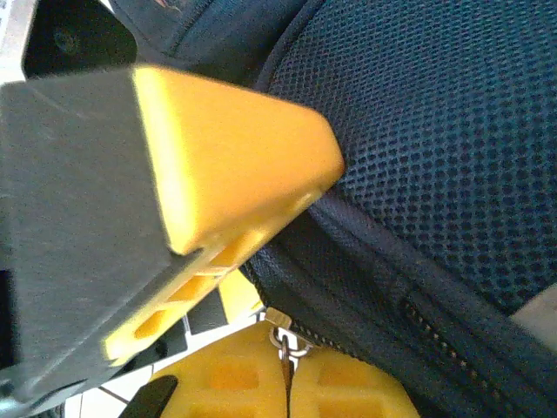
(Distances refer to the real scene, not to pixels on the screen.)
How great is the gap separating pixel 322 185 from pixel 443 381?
4.1cm

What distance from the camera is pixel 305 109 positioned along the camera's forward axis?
0.227 ft

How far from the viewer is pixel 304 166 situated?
0.207 ft

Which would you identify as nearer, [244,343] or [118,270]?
[118,270]

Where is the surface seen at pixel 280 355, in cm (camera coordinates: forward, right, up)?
(7.1, 0.1, -2.9)

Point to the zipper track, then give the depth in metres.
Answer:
(436, 335), 0.060 metres

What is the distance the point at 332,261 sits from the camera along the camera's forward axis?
7.3cm

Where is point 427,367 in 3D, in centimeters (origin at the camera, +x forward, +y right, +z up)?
(6.0, 2.6, -2.7)

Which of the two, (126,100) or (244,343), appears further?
(244,343)

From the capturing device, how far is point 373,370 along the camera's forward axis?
2.56 inches

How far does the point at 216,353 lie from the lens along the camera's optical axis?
0.072 metres

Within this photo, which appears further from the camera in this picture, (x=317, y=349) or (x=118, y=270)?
(x=317, y=349)

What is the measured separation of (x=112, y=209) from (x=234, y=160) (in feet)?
0.066

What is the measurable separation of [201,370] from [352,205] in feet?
0.146

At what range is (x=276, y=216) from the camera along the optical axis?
0.201ft

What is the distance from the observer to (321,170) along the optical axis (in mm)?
66

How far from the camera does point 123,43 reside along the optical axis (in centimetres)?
13.2
